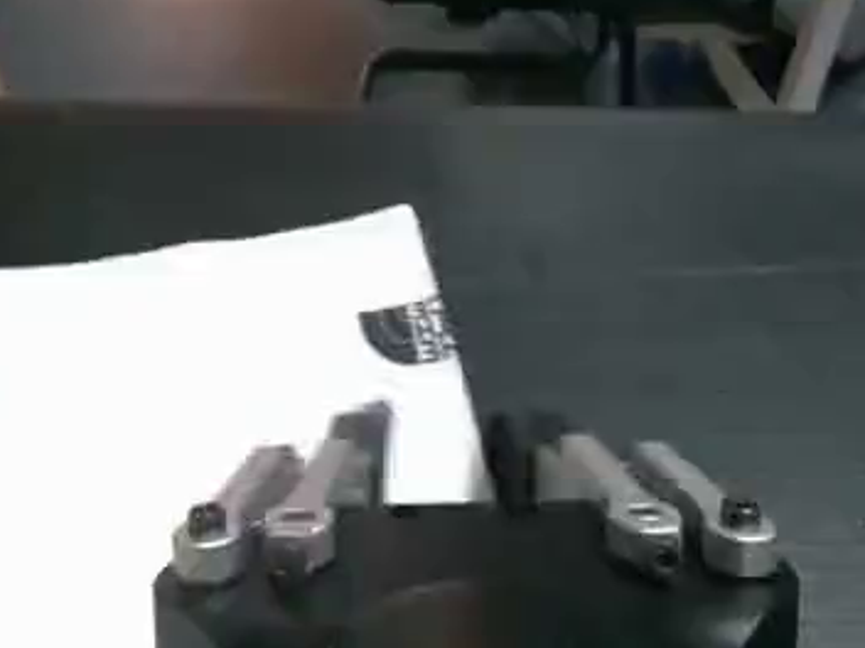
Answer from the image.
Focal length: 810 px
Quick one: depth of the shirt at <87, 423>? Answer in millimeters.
I'd say 219mm.
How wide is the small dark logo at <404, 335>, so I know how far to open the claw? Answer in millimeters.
Looks like 24mm.
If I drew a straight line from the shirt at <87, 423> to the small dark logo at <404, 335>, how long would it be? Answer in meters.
They're about 0.092m apart.
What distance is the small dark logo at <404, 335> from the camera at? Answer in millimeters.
Maybe 238mm.
